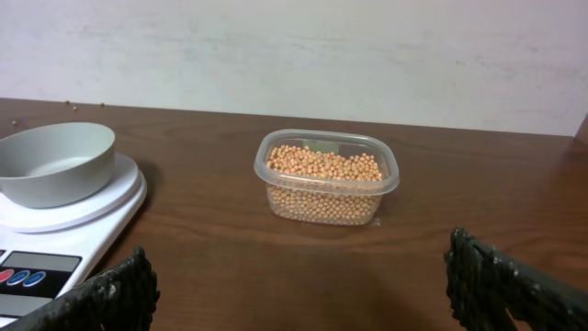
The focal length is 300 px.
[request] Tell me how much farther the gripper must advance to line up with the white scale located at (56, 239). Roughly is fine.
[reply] 15 cm
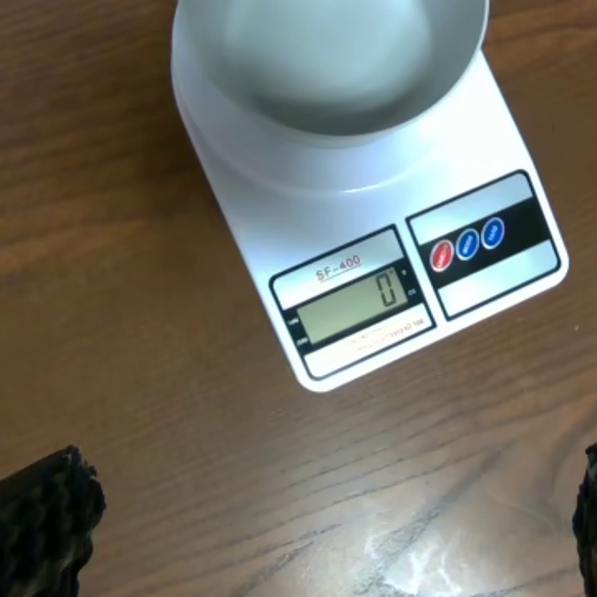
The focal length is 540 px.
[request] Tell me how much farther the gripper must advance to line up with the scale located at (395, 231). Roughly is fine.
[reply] 18 cm
